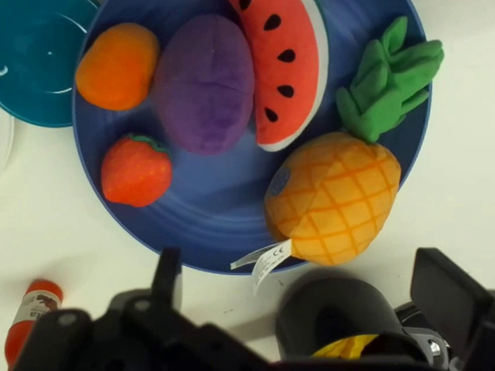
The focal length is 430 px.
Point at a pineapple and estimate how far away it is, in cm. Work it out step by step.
Pixel: (333, 198)
Endpoints: (291, 252), (440, 45)
Span in the image = √((440 − 291)² + (252 − 45)²) = 255 px
Physical span ≈ 16.5 cm
Distance from the camera = focal length × physical span ÷ span in the image = 430 × 16.5 ÷ 255 = 27.8 cm
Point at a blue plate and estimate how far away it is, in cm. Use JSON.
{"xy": [213, 209], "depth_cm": 36.4}
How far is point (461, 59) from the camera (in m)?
0.328
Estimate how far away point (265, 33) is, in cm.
26.3
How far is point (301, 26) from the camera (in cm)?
25.7
